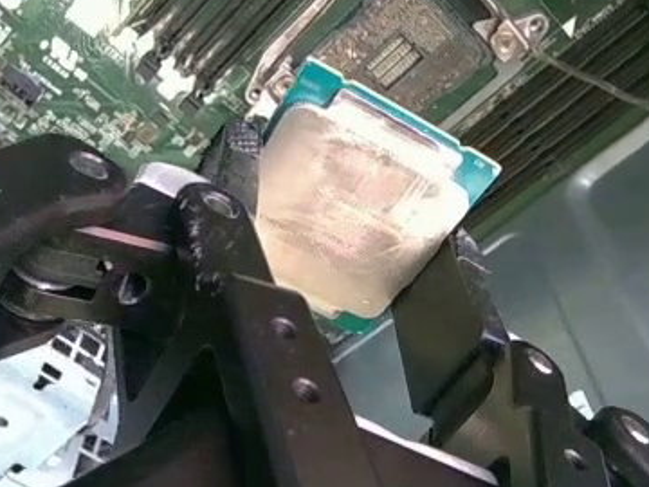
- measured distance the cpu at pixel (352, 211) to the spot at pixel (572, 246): 0.168 m.
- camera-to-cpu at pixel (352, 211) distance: 0.143 m.
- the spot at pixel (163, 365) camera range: 0.100 m.
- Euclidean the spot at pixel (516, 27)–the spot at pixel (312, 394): 0.224 m.
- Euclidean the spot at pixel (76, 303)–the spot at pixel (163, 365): 0.015 m.
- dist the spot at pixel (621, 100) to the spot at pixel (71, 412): 0.247 m.
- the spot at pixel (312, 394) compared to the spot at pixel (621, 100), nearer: The spot at pixel (312, 394).
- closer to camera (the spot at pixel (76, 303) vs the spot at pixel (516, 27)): The spot at pixel (76, 303).
